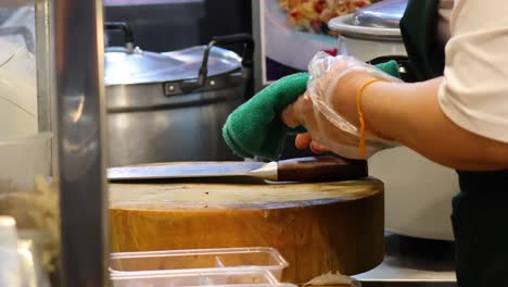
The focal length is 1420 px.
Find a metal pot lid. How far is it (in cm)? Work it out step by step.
Position in the image: (165, 64)
Edges: (105, 69), (241, 60)
Apparent size = √((241 − 105)² + (69 − 60)²) = 136 px
True size ≈ 21.5 cm
Depth = focal length × true size ÷ apparent size = 1420 × 21.5 ÷ 136 = 224.5 cm
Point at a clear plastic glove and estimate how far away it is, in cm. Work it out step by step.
Position in the image: (335, 105)
Edges: (330, 55), (342, 156)
Apparent size = √((342 − 330)² + (156 − 55)²) = 102 px
True size ≈ 10.1 cm
Depth = focal length × true size ÷ apparent size = 1420 × 10.1 ÷ 102 = 140.6 cm
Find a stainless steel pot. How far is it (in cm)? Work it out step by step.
Position in the image: (173, 100)
Edges: (109, 125), (250, 71)
Apparent size = √((250 − 109)² + (125 − 71)²) = 151 px
True size ≈ 23.2 cm
Depth = focal length × true size ÷ apparent size = 1420 × 23.2 ÷ 151 = 218.2 cm
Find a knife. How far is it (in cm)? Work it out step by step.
Position in the image: (251, 170)
Edges: (108, 172), (366, 167)
Apparent size = √((366 − 108)² + (172 − 167)²) = 258 px
True size ≈ 29.0 cm
Depth = focal length × true size ÷ apparent size = 1420 × 29.0 ÷ 258 = 159.6 cm
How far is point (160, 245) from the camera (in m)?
1.425
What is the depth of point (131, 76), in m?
2.144
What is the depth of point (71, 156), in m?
1.053
